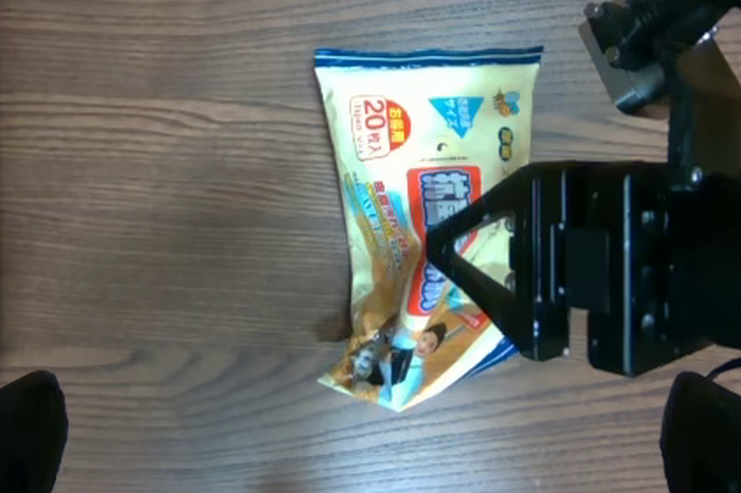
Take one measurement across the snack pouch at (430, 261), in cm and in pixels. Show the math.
Real span ≈ 20.0 cm
Edge pixels: (429, 52), (432, 394)
Apparent span = √((432 - 429)² + (394 - 52)²) = 342 px
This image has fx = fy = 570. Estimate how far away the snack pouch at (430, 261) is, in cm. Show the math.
Depth = focal length × real span / apparent span = 570 × 20.0 / 342 = 33.3 cm
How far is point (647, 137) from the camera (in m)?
0.367
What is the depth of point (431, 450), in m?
0.374
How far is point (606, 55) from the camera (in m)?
0.202
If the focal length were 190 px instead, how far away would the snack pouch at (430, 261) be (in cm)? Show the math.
Depth = focal length × real span / apparent span = 190 × 20.0 / 342 = 11.1 cm
